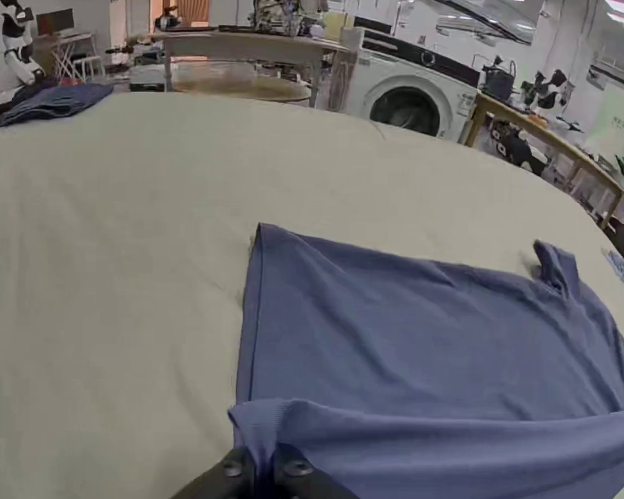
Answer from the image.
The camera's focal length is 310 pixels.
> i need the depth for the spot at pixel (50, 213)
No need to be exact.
294 millimeters
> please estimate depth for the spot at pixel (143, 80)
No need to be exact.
2919 millimeters
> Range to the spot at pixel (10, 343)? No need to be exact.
167 millimeters
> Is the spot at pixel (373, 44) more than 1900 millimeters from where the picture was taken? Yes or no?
No
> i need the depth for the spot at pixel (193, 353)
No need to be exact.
217 millimeters
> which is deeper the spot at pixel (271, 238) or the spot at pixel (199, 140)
The spot at pixel (199, 140)
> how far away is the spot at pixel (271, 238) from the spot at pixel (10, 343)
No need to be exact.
271 millimeters
